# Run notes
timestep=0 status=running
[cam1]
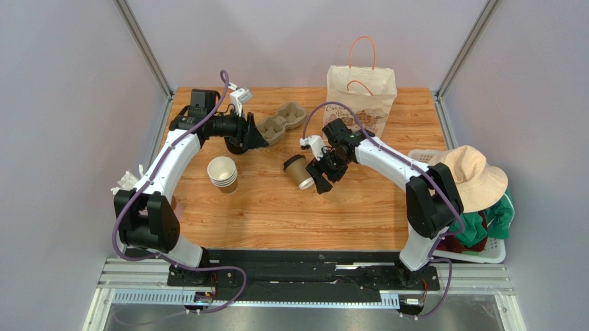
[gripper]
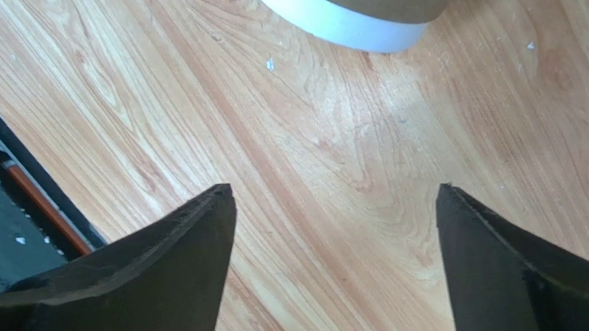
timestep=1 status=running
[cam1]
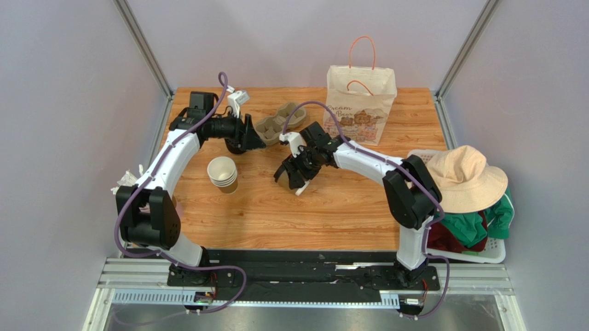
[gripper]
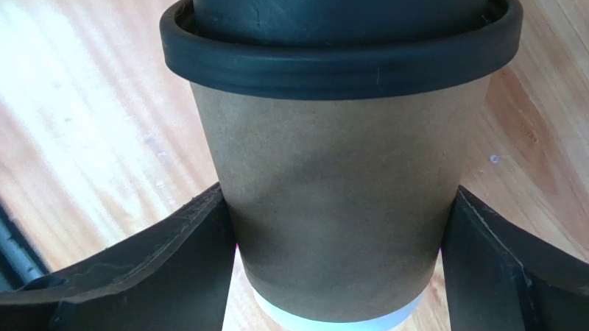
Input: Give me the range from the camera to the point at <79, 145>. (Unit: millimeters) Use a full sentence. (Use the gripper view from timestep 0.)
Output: The estimated depth of the point at <79, 145> from the camera is 270 mm.
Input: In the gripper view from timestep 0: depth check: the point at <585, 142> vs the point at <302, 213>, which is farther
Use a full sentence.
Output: From the camera's viewpoint, the farther of the point at <585, 142> and the point at <302, 213> is the point at <302, 213>.
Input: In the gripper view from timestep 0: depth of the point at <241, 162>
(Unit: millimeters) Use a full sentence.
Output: From where the picture was taken, the point at <241, 162> is about 240 mm away.
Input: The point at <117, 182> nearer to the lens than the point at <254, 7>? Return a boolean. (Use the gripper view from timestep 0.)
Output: False
